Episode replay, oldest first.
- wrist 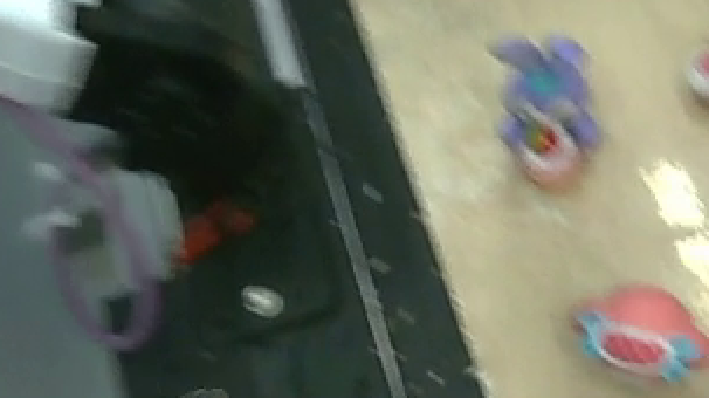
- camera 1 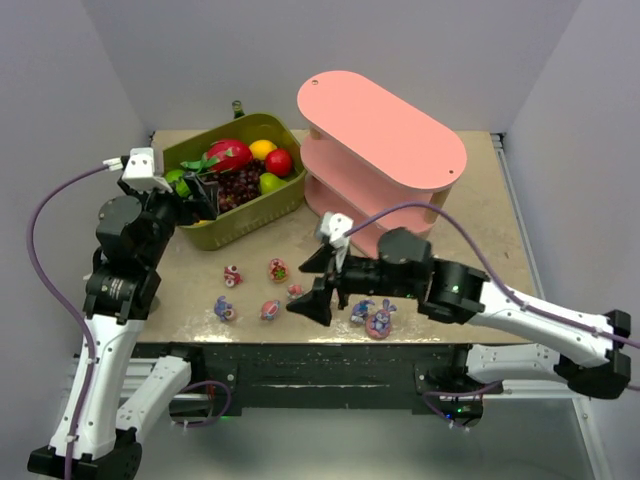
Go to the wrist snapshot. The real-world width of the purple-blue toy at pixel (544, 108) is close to 4 cm.
